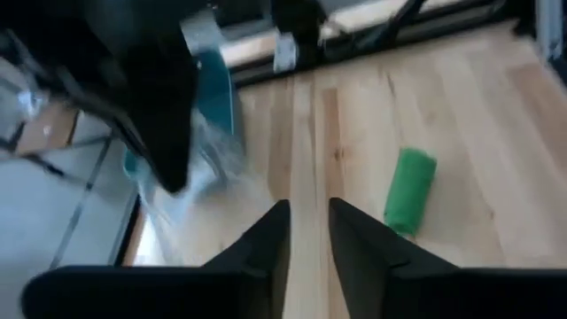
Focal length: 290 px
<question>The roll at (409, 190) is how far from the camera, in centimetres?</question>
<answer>Roughly 37 cm.</answer>
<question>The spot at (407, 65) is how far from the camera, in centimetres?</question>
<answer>Roughly 53 cm.</answer>
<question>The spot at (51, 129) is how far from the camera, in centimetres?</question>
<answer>Roughly 172 cm.</answer>
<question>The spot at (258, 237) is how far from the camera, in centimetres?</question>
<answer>Roughly 7 cm.</answer>
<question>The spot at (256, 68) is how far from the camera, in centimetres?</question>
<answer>Roughly 66 cm.</answer>
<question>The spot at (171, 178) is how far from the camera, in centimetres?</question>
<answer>Roughly 17 cm.</answer>
